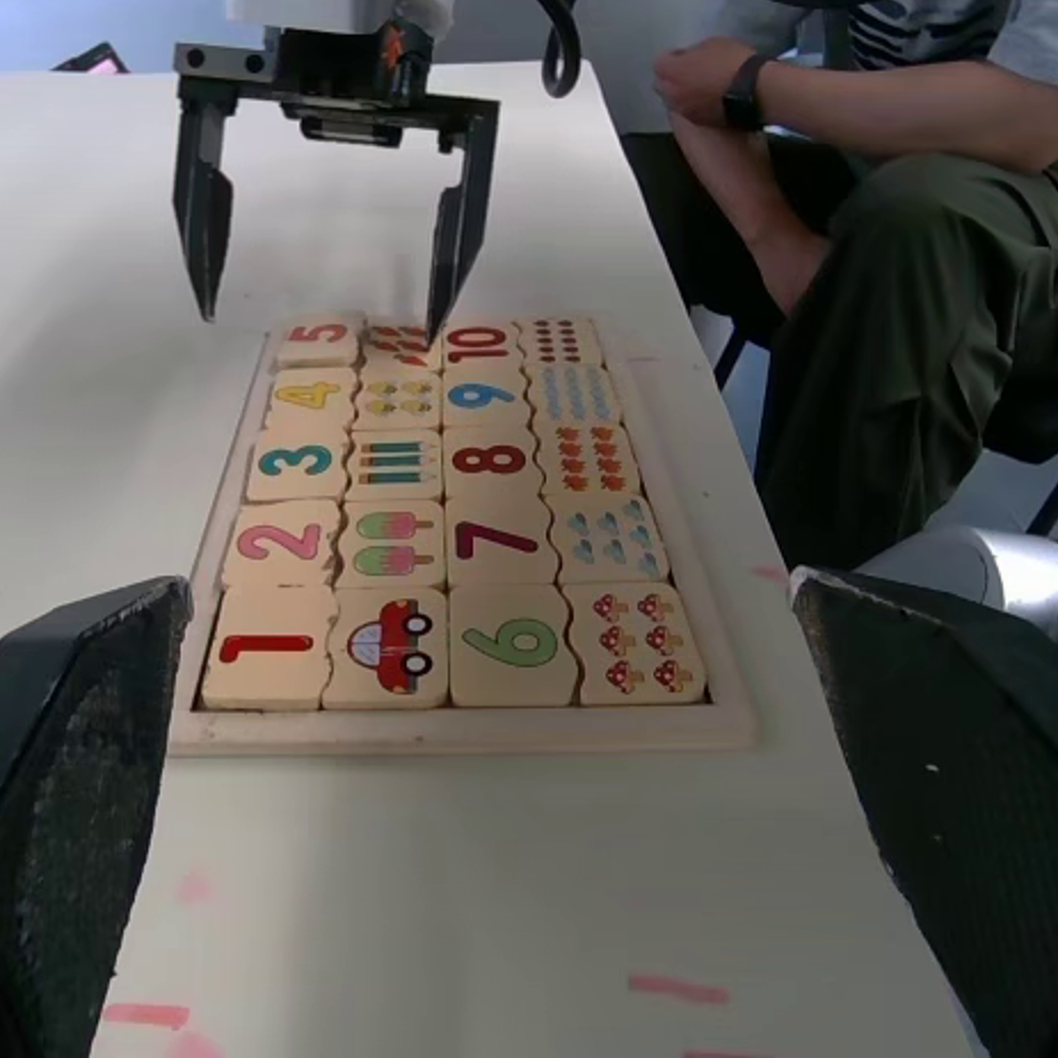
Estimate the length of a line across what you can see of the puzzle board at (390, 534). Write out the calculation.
Real size: about 13.4 cm
Edges: (206, 534), (688, 534)
Size in the image = 688 - 206 = 482 px
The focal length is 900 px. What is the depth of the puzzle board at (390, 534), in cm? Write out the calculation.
Distance from the camera = focal length * real size / size in the image = 900 * 13.4 / 482 = 25.0 cm
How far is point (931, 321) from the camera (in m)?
0.772
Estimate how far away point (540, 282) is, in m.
0.382
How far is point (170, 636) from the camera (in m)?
0.097
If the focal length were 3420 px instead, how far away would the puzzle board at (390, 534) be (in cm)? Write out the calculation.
Distance from the camera = focal length * real size / size in the image = 3420 * 13.4 / 482 = 95.1 cm
